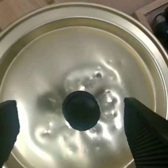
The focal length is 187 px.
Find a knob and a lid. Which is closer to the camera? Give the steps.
Knob: at (81, 110), depth ≈ 12.5 cm
Lid: at (46, 77), depth ≈ 15.1 cm
Depths: 12.5 < 15.1
Closer: knob
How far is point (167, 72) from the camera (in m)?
0.163
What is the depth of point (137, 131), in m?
0.094
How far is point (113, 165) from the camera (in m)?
0.154
